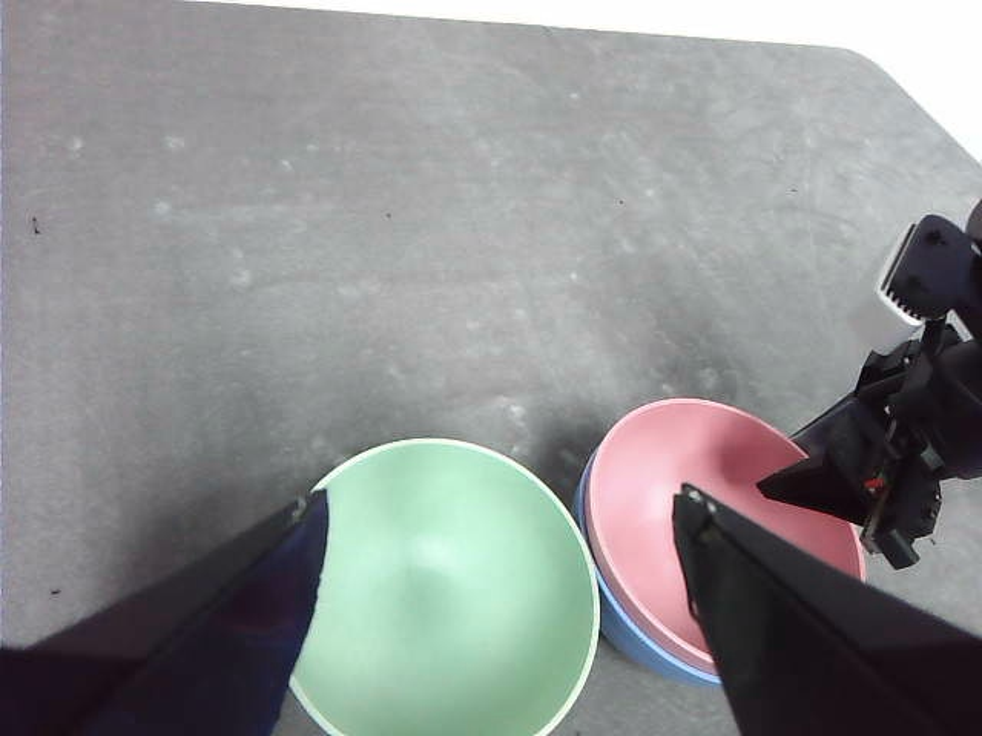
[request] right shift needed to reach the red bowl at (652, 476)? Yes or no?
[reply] Yes.
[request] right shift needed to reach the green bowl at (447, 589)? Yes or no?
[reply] No.
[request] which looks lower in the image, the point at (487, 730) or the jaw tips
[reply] The point at (487, 730).
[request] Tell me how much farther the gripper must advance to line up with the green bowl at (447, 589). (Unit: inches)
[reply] 7.7 inches.
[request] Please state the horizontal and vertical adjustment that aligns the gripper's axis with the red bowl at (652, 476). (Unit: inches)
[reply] Right: 3.6 inches, down: 5.5 inches.
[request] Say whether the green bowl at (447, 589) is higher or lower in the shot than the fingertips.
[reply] Lower.
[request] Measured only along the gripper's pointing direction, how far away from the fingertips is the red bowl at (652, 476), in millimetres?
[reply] 263 millimetres.
